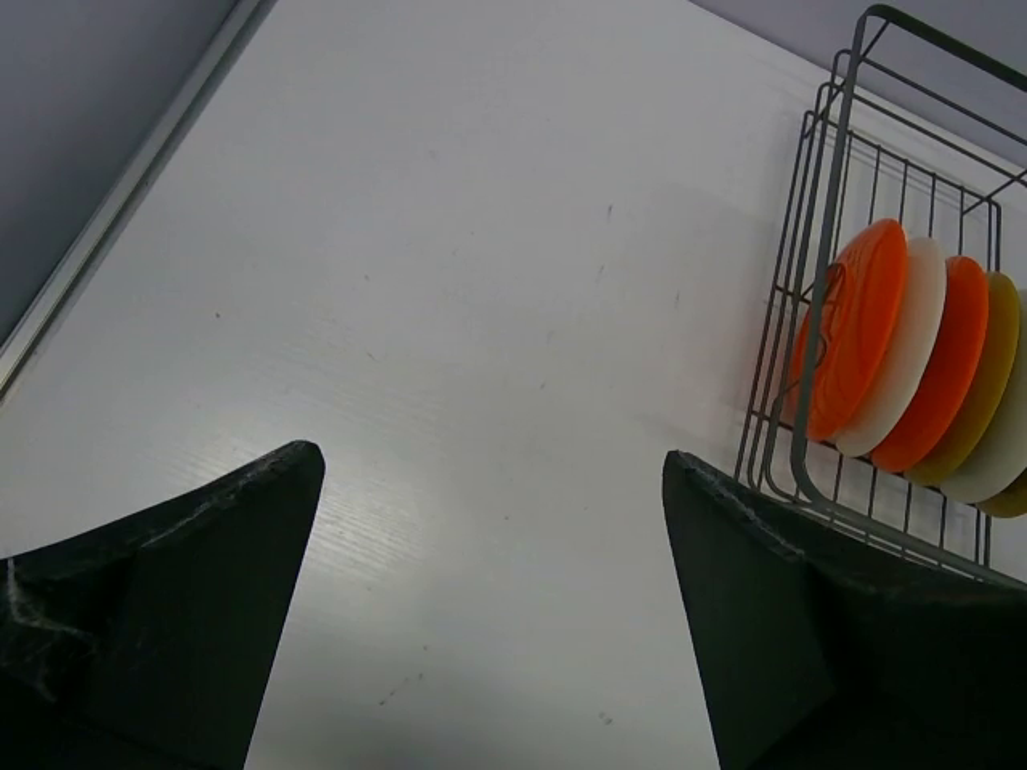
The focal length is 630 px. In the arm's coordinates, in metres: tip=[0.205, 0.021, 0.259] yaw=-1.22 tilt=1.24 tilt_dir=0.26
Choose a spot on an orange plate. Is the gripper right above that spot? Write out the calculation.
Orange plate: pixel (928, 416)
Where the gripper would land: (396, 554)
Offset right in the image ≈ 0.294 m
Offset up in the image ≈ 0.077 m
Image right, in the arm's axes = (cos(yaw), sin(yaw)) = (cos(-1.22), sin(-1.22)) = (0.344, -0.939)
Image up, in the arm's axes = (-sin(yaw), cos(yaw)) = (0.939, 0.344)
Move = offset right * image right + offset up * image up = 0.294 * (0.344, -0.939) + 0.077 * (0.939, 0.344) = (0.173, -0.250) m
Target = tip + move = (0.205, 0.021) + (0.173, -0.250) = (0.378, -0.229) m
Distance to move = sqrt(0.173^2 + (-0.250)^2) = 0.304 m
Lined up (within 0.02 m)? 0.304 >= 0.02, so no
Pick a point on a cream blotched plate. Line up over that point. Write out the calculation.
Cream blotched plate: pixel (915, 336)
Where the gripper would land: (396, 554)
Offset right in the image ≈ 0.268 m
Offset up in the image ≈ 0.114 m
Image right, in the arm's axes = (cos(yaw), sin(yaw)) = (cos(-1.22), sin(-1.22)) = (0.344, -0.939)
Image up, in the arm's axes = (-sin(yaw), cos(yaw)) = (0.939, 0.344)
Move = offset right * image right + offset up * image up = 0.268 * (0.344, -0.939) + 0.114 * (0.939, 0.344) = (0.199, -0.212) m
Target = tip + move = (0.205, 0.021) + (0.199, -0.212) = (0.404, -0.191) m
Distance to move = sqrt(0.199^2 + (-0.212)^2) = 0.291 m
Lined up before moving (within 0.02 m)? 0.291 >= 0.02, so no
